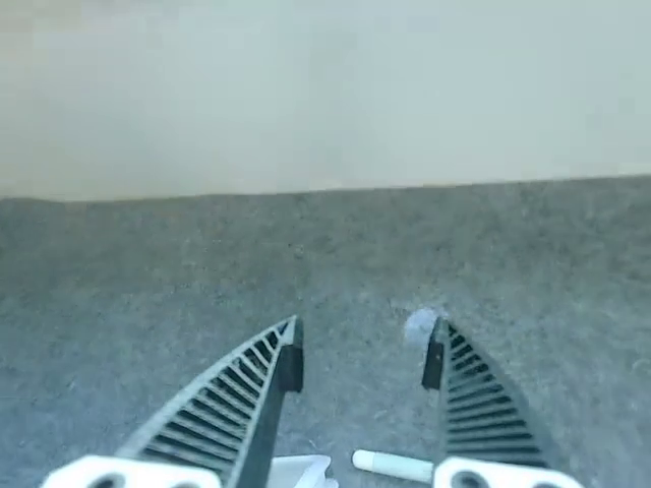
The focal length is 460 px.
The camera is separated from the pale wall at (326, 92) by 14.6 inches.
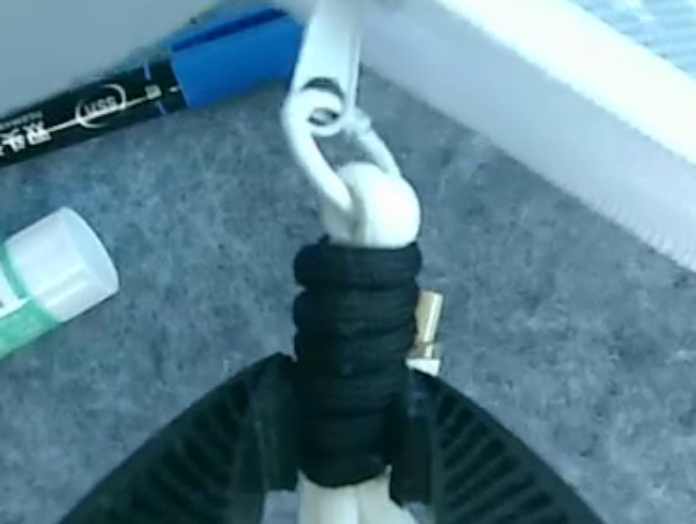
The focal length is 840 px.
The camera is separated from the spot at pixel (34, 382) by 7.3 inches.
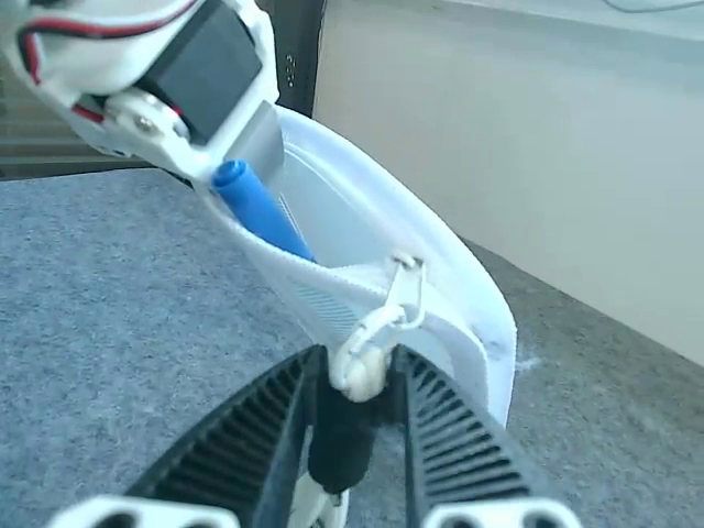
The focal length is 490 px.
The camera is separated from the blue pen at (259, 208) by 5.7 inches.
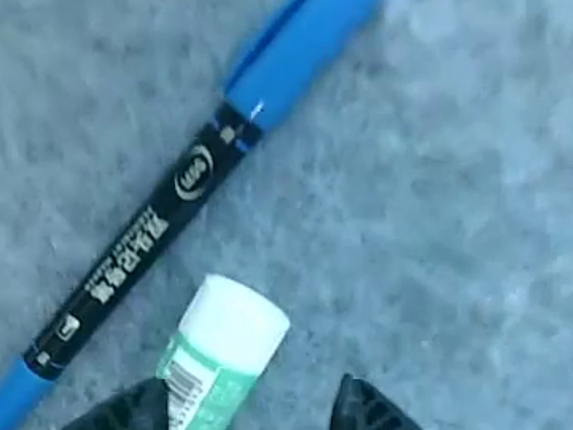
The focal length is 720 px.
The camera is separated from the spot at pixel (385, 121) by 6.1 inches.
